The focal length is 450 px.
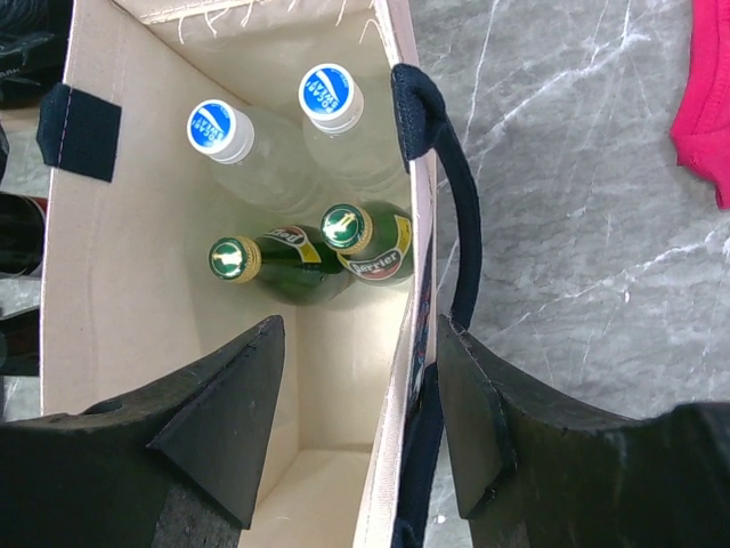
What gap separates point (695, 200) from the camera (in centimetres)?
38.1

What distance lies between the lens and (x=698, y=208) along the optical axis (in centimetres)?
38.0

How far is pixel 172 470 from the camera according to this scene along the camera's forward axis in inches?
2.71

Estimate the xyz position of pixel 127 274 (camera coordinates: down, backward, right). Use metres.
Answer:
(0.002, -0.243, -0.135)

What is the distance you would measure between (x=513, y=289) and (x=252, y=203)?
24.2 centimetres

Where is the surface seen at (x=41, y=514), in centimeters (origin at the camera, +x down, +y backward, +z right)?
(2.6, -4.7, -3.5)

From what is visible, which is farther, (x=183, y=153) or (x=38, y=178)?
(x=38, y=178)

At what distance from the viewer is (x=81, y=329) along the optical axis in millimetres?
218

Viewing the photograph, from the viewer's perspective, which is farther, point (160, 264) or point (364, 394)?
point (364, 394)

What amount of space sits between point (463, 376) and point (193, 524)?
2.36 inches

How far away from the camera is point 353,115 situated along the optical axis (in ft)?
0.779

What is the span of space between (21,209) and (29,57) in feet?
0.454

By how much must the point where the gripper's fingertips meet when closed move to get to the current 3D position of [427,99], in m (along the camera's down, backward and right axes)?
(-0.084, -0.021, 0.026)

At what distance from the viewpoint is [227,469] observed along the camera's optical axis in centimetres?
9.3

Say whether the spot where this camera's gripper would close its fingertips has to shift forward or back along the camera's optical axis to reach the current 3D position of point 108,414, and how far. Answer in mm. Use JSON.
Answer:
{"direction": "back", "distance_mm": 81}

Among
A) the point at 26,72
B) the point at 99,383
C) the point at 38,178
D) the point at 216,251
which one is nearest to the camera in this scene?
the point at 99,383

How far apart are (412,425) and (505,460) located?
0.124 meters

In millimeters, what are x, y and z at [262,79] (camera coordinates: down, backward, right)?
(-119, -277, -69)

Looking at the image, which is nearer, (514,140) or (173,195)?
(173,195)

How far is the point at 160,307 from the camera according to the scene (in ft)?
0.875

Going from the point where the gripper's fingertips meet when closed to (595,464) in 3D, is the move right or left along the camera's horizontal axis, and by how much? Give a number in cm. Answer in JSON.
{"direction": "right", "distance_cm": 2.9}

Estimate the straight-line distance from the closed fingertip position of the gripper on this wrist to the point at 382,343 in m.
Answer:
0.284

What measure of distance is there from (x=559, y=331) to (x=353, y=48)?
0.968ft

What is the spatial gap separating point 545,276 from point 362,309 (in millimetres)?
172

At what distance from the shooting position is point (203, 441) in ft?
0.265

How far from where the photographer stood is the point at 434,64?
0.427 meters

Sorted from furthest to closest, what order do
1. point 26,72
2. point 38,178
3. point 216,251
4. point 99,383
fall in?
1. point 38,178
2. point 26,72
3. point 216,251
4. point 99,383
